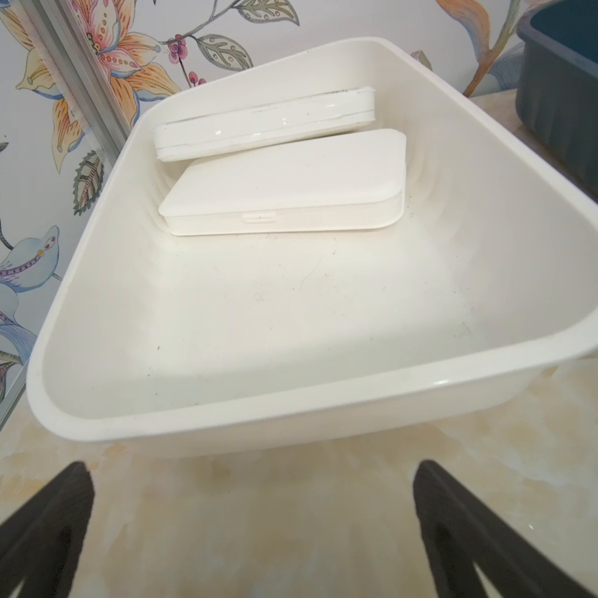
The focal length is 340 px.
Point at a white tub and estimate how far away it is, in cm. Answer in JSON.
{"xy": [246, 341], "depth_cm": 21.4}
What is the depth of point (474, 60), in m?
0.358
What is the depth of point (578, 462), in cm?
13.8
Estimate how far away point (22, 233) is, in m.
0.340
